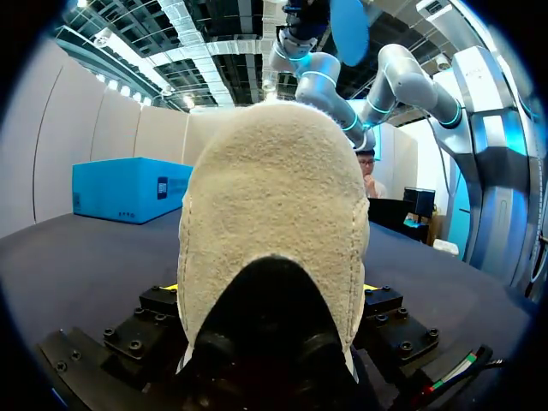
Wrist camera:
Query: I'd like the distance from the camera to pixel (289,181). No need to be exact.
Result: About 5 centimetres
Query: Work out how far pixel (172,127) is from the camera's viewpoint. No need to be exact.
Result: About 215 centimetres
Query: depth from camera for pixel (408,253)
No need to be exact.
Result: About 27 centimetres
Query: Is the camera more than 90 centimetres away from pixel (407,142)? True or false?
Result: True
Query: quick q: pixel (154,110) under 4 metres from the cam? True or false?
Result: True
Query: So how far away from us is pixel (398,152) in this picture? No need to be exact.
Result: About 205 centimetres
